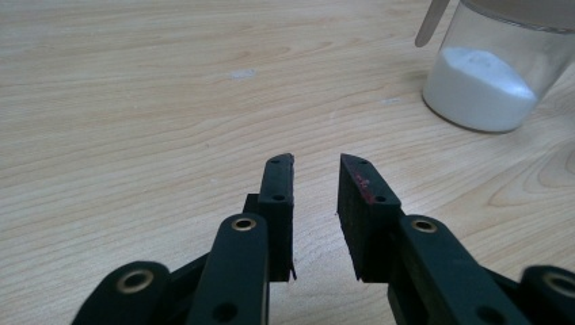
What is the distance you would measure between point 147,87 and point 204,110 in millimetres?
56

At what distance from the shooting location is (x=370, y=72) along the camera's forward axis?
0.274m

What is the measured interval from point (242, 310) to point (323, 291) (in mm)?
91

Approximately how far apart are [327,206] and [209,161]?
2.99 inches

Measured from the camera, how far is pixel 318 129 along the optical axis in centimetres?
20.8

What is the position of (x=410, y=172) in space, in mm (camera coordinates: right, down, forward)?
(77, 6, 184)

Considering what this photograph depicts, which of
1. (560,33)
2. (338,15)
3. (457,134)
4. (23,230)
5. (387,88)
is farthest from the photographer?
(338,15)

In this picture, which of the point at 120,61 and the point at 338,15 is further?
the point at 338,15

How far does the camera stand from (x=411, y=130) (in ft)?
0.704

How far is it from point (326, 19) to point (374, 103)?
0.592 feet

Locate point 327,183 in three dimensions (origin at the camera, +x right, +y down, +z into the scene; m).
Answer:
(0.023, 0.012, 0.173)

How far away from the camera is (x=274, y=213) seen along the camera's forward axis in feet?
0.246

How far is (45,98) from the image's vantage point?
21.3cm

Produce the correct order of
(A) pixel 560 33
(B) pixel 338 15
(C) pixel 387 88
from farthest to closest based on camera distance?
(B) pixel 338 15, (C) pixel 387 88, (A) pixel 560 33

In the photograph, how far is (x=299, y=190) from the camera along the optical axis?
0.552 ft

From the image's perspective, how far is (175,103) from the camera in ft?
0.717

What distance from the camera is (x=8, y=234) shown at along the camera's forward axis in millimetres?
137

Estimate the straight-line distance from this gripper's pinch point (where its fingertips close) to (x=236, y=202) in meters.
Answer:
0.061

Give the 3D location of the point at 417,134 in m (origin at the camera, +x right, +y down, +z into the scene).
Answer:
(0.093, -0.020, 0.212)

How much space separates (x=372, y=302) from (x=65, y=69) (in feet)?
0.933

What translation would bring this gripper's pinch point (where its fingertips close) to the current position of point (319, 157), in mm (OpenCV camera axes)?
(11, -11, 75)

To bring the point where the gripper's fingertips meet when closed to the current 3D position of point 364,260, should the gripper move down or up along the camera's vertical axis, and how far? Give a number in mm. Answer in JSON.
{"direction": "down", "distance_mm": 19}

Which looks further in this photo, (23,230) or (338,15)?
(338,15)

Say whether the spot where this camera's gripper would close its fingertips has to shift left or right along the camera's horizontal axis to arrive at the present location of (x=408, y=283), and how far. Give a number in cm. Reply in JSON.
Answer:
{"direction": "right", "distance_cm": 1.8}

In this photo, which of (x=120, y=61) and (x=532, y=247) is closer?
(x=532, y=247)

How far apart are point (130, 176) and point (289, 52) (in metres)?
0.194

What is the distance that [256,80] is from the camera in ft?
0.816
